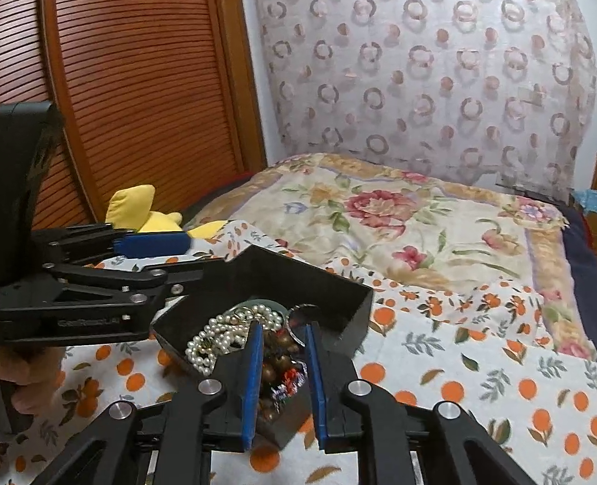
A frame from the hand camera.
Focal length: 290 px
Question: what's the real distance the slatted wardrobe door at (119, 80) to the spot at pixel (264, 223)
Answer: Roughly 26.9 inches

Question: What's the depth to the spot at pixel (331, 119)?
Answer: Roughly 77.0 inches

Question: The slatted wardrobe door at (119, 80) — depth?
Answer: Roughly 27.2 inches

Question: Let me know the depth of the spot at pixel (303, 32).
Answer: Roughly 65.4 inches

